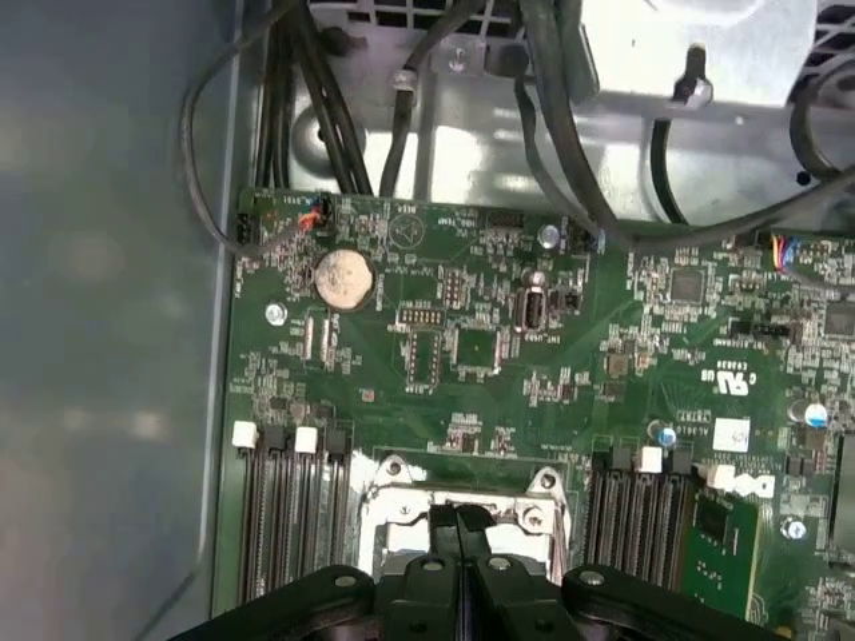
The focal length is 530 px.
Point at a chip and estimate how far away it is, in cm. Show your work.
Position in the image: (687, 281)
Opposite edges: (685, 302), (689, 269)
Span in pixels = sqrt((689 - 685)^2 + (302 - 269)^2) = 33 px
True span: about 1.2 cm
Distance from the camera = focal length * true span / span in pixels = 530 * 1.2 / 33 = 19.3 cm
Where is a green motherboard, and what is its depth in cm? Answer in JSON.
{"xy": [478, 347], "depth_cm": 19.1}
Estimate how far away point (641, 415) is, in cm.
19.2
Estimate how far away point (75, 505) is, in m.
0.113
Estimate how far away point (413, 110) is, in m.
0.202
